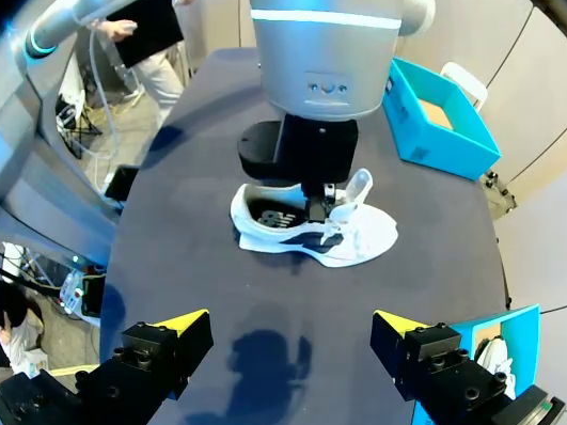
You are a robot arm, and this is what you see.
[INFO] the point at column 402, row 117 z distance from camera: 49.9cm
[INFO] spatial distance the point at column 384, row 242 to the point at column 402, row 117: 36.4cm
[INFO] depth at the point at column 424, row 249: 40.6cm
